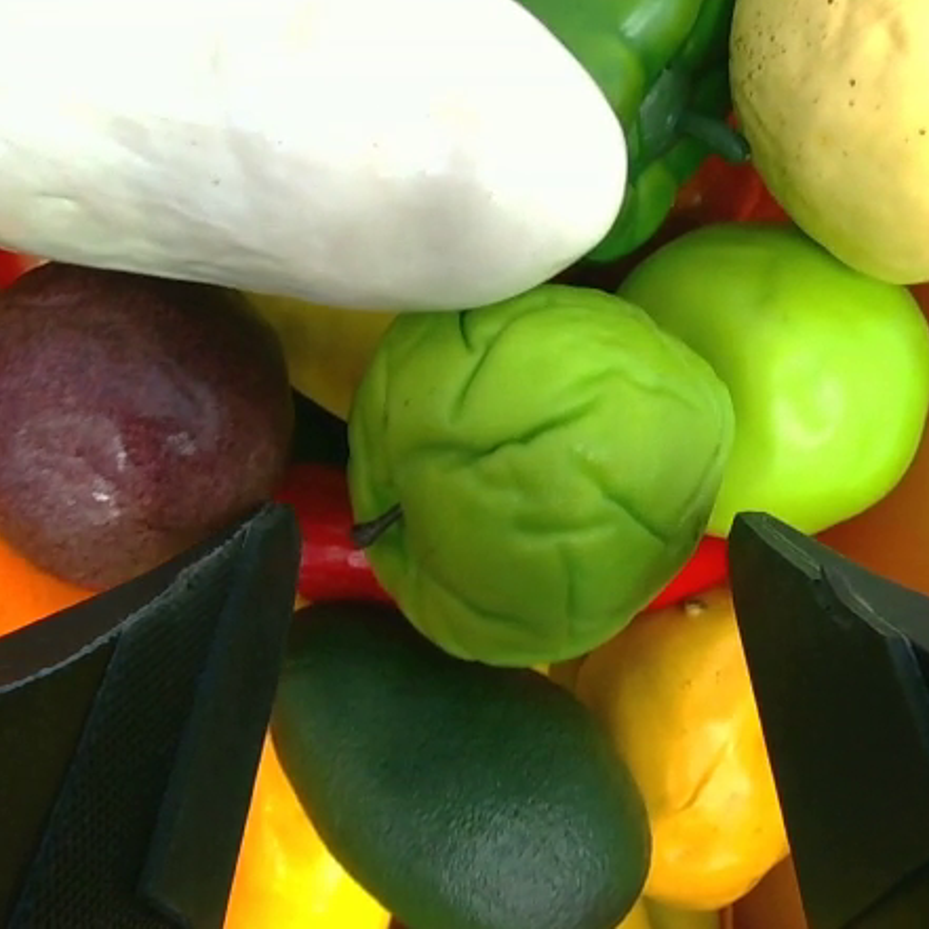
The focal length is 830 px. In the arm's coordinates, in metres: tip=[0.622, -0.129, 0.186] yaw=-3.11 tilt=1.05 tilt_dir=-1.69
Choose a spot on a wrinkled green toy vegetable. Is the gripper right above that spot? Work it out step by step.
Wrinkled green toy vegetable: pixel (542, 439)
Spot straight below the gripper: (514, 528)
Gap right in the image ~ -0.002 m
Gap up in the image ~ 0.013 m
Image right, in the arm's axes = (cos(yaw), sin(yaw)) = (cos(-3.11), sin(-3.11)) = (-1.000, -0.032)
Image up, in the arm's axes = (-sin(yaw), cos(yaw)) = (0.032, -1.000)
Move = gap right * image right + gap up * image up = -0.002 * (-1.000, -0.032) + 0.013 * (0.032, -1.000) = (0.002, -0.013) m
Target = tip + move = (0.622, -0.129) + (0.002, -0.013) = (0.624, -0.142) m
Distance to move = sqrt(0.002**2 + (-0.013)**2) = 0.013 m
Lined up (within 0.02 m)? 0.013 < 0.02, so yes
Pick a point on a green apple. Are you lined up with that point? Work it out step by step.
Green apple: pixel (818, 348)
Spot straight below the gripper: (514, 528)
Gap right in the image ~ 0.064 m
Gap up in the image ~ 0.036 m
Image right, in the arm's axes = (cos(yaw), sin(yaw)) = (cos(-3.11), sin(-3.11)) = (-1.000, -0.032)
Image up, in the arm's axes = (-sin(yaw), cos(yaw)) = (0.032, -1.000)
Move = gap right * image right + gap up * image up = 0.064 * (-1.000, -0.032) + 0.036 * (0.032, -1.000) = (-0.063, -0.038) m
Target = tip + move = (0.622, -0.129) + (-0.063, -0.038) = (0.559, -0.167) m
Distance to move = sqrt((-0.063)**2 + (-0.038)**2) = 0.074 m
Lined up (within 0.02 m)? 0.074 >= 0.02, so no
